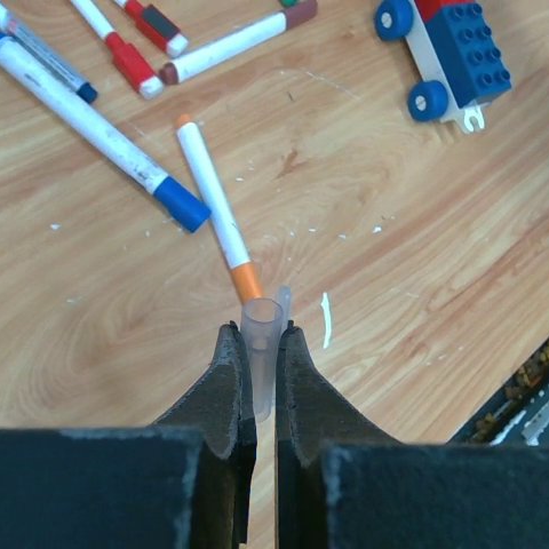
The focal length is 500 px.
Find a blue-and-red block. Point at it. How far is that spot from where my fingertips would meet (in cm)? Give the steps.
Where the fingertips would meet: pixel (267, 337), depth: about 14.9 cm
Blue-and-red block: pixel (460, 33), depth: about 31.6 cm
Forward = object depth - fingertip depth = 31.6 - 14.9 = 16.7 cm
Right of the fingertips: about 12.3 cm
Down from the fingertips: about -17.5 cm
Total distance = sqrt(forward^2 + right^2 + down^2) = sqrt(16.7^2 + 12.3^2 + (-17.5)^2) = 27.1 cm
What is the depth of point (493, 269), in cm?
35.3
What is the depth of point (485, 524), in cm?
3.1
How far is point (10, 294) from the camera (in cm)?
24.5
